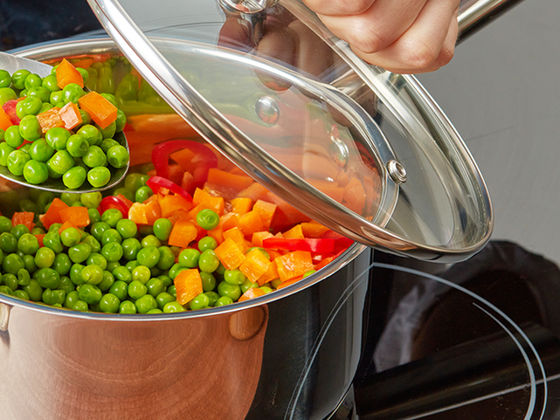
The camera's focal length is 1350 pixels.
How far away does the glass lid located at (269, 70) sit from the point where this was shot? about 52cm
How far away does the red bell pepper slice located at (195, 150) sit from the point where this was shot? about 59cm
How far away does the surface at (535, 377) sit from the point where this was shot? about 54cm
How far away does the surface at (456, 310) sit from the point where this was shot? about 57cm
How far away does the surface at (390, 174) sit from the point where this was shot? about 51cm
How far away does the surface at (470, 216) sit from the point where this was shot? about 51cm
